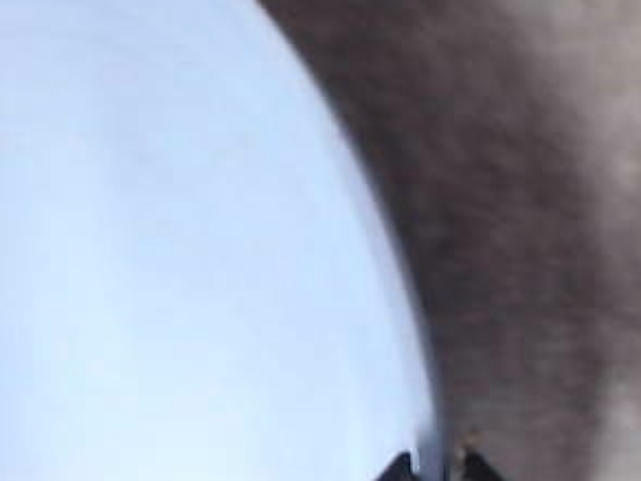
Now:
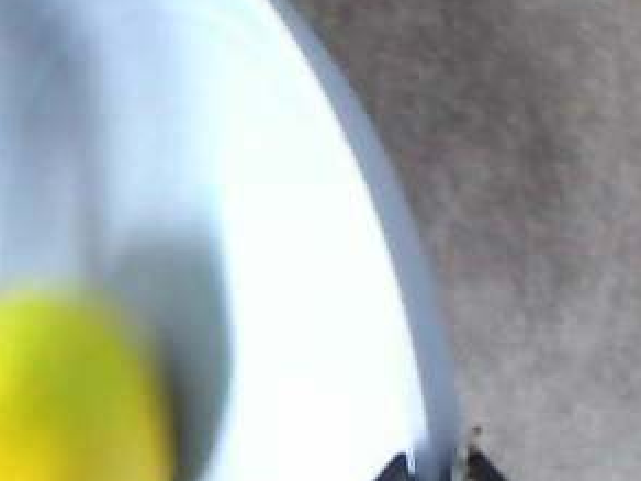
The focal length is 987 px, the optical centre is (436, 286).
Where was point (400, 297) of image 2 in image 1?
moved
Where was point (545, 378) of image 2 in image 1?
out of view
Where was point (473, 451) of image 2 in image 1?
on the gripper
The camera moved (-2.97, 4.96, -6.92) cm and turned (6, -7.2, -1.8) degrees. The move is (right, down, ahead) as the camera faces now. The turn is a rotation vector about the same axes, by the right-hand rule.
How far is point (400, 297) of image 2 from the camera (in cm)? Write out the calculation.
Same point in image 1: it moved, so can't triangulate
Depth ≈ 11.9 cm
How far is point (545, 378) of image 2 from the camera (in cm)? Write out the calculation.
Same point in image 1: out of view, so can't triangulate
Depth ≈ 24.3 cm
